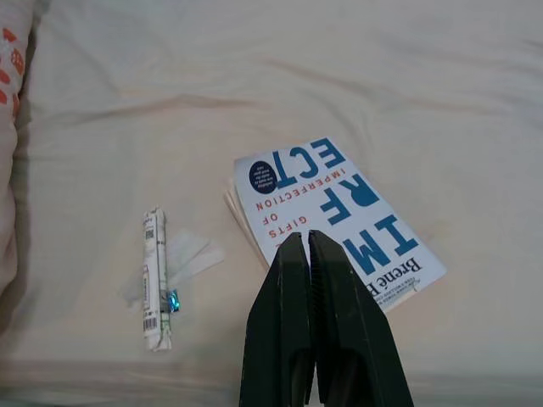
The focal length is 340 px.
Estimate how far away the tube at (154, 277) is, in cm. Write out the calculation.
Actual size: about 14.9 cm
Opposite edges: (151, 211), (158, 350)
Size in pixels = sqrt((158 - 151)^2 + (350 - 211)^2) = 139 px
Distance = focal length * actual size / size in pixels = 340 * 14.9 / 139 = 36.4 cm
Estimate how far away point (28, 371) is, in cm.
35.7
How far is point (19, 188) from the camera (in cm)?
45.0
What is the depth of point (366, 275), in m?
0.32
